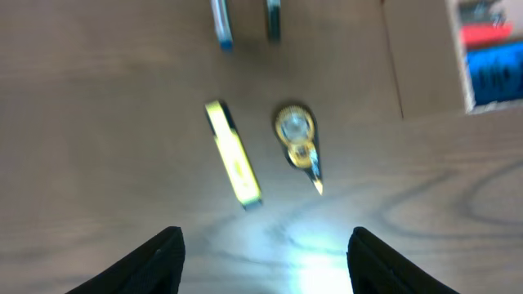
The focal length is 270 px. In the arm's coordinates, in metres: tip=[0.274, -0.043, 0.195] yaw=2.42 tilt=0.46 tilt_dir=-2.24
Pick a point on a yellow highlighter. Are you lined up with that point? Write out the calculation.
Yellow highlighter: pixel (246, 187)
Going straight down, the gripper lands at: (266, 178)
Offset right in the image ≈ -0.021 m
Offset up in the image ≈ -0.008 m
Image right, in the arm's axes = (cos(yaw), sin(yaw)) = (cos(2.42), sin(2.42)) = (-0.751, 0.661)
Image up, in the arm's axes = (-sin(yaw), cos(yaw)) = (-0.661, -0.751)
Move = offset right * image right + offset up * image up = -0.021 * (-0.751, 0.661) + (-0.008) * (-0.661, -0.751) = (0.021, -0.008) m
Target = tip + move = (0.274, -0.043) + (0.021, -0.008) = (0.295, -0.051) m
Distance to move = sqrt(0.021^2 + (-0.008)^2) = 0.022 m
Lined up (within 0.02 m)? 0.022 >= 0.02, so no
